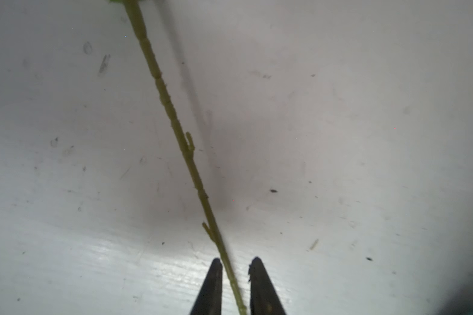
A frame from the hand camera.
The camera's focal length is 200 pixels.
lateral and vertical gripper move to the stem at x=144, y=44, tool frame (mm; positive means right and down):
(-47, -87)
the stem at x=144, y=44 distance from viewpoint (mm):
110
